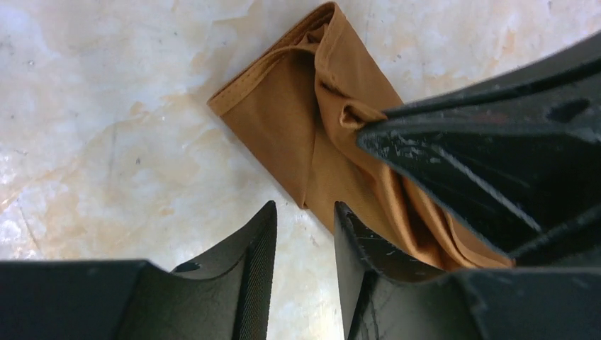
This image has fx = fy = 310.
**distance from camera to point (118, 132), in cm?**
14.5

**Is point (52, 94) located more distant from the camera compared to point (397, 24)? (Y/N)**
N

**How far off is point (403, 66) from point (327, 225), in cm?**
11.8

**What's the z-distance of point (465, 263) from the camera, in cm?**
20.5

**Answer this for the image: point (251, 112) closer to the camera than point (327, 225)? (Y/N)**
Y

**What is the depth value of point (403, 66), in cm?**
20.6

